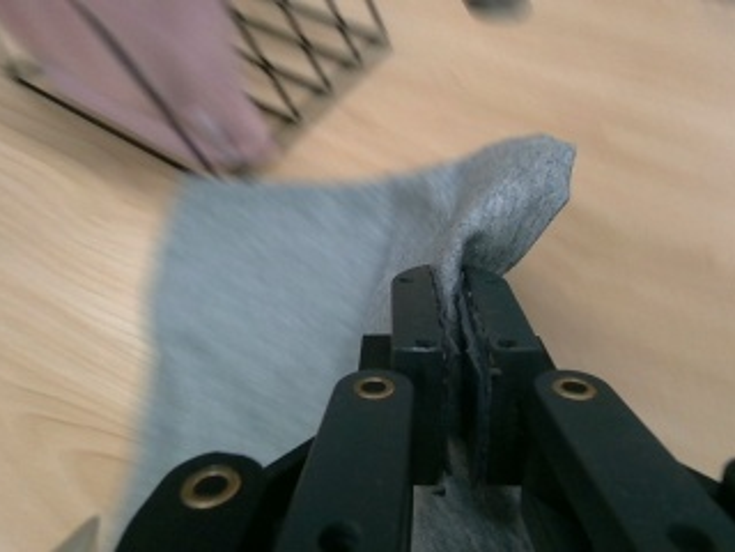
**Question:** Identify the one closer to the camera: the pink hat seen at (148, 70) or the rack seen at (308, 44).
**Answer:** pink hat

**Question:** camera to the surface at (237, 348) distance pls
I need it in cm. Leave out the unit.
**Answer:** 22.6

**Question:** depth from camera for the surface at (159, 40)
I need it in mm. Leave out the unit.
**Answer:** 221

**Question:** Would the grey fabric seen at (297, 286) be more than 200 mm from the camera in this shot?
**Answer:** yep

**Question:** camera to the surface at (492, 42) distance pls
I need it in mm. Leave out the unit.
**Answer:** 333

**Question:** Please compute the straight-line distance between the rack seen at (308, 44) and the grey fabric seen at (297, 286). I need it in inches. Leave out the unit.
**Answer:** 7.6

